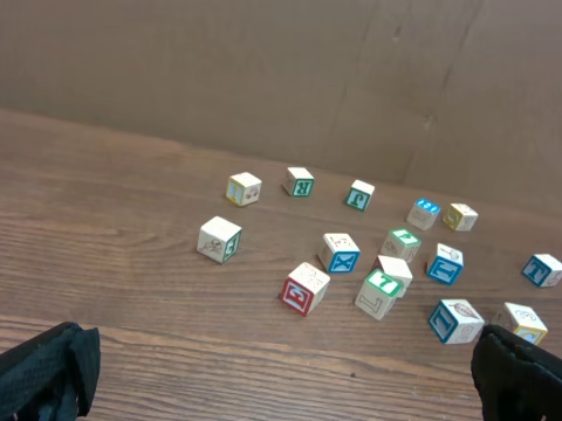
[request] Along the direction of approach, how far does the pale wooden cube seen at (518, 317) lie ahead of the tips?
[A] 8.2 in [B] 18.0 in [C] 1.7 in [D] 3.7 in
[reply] [A] 8.2 in
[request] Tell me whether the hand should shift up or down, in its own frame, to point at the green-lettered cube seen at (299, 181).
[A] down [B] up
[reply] [A] down
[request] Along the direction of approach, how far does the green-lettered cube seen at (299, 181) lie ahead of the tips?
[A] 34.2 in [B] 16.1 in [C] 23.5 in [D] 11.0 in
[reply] [B] 16.1 in
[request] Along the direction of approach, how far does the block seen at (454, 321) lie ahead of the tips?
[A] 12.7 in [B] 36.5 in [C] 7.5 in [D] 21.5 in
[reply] [C] 7.5 in
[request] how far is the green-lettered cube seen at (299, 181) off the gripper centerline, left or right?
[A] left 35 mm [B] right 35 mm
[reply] [B] right 35 mm
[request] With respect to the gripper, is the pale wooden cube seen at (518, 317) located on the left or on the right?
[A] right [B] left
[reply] [A] right
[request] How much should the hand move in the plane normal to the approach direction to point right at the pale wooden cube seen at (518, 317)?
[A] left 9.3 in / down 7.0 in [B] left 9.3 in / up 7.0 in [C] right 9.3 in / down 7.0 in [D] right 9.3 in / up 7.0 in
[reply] [C] right 9.3 in / down 7.0 in
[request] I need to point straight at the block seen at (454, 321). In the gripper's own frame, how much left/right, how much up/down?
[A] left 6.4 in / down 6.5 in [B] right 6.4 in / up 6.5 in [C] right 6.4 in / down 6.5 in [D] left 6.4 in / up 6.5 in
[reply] [C] right 6.4 in / down 6.5 in
